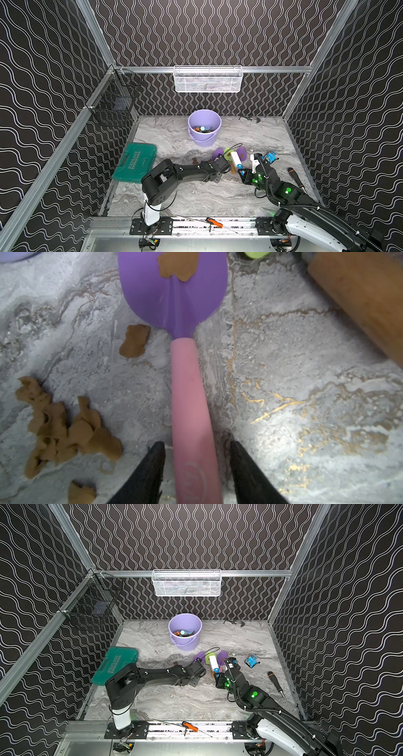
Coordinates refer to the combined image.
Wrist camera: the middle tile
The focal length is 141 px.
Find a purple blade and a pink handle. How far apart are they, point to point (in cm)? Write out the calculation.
Purple blade: pixel (172, 300), depth ≈ 9.8 cm
Pink handle: pixel (189, 394), depth ≈ 8.0 cm
Gap in the image plane ≈ 6.0 cm
Depth gap = 9.8 − 8.0 = 1.8 cm
Distance = √(gap in the image plane² + depth gap²) = √(6.0² + 1.8²) = 6.3 cm
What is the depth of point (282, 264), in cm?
9.3
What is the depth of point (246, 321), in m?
0.096
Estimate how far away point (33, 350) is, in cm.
12.1
